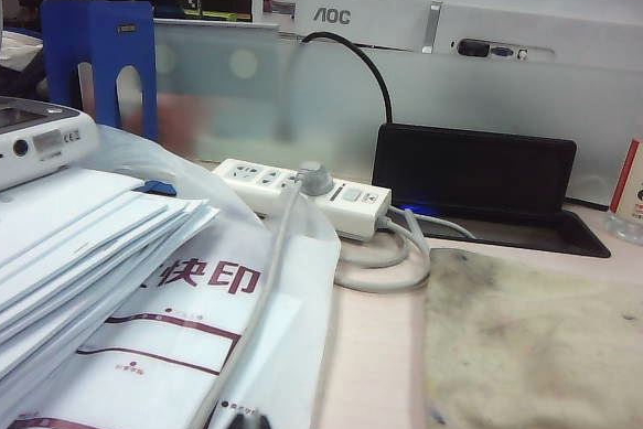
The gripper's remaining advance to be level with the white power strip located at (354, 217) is 36.6 cm.
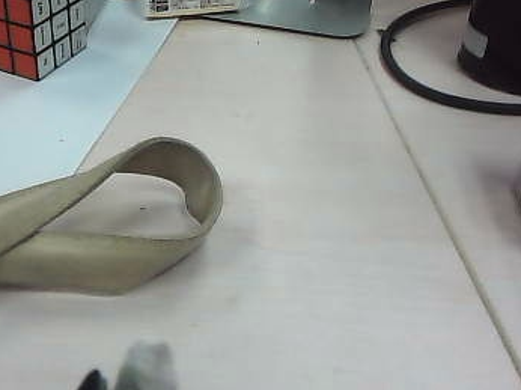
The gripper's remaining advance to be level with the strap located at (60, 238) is 15.4 cm.
